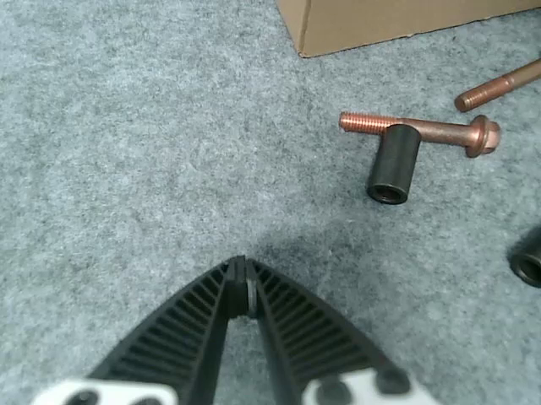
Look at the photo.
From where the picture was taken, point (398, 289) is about 0.15m away.
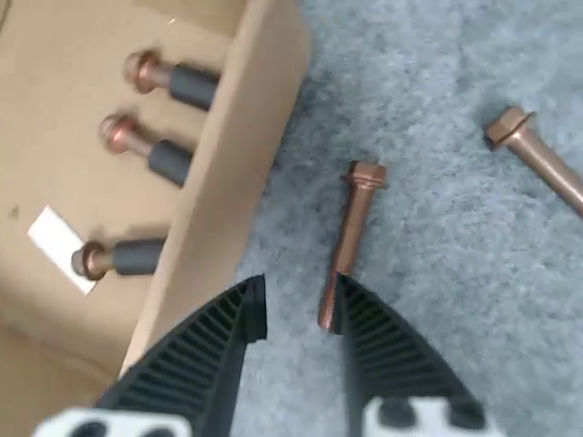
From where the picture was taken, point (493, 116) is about 0.17m away.
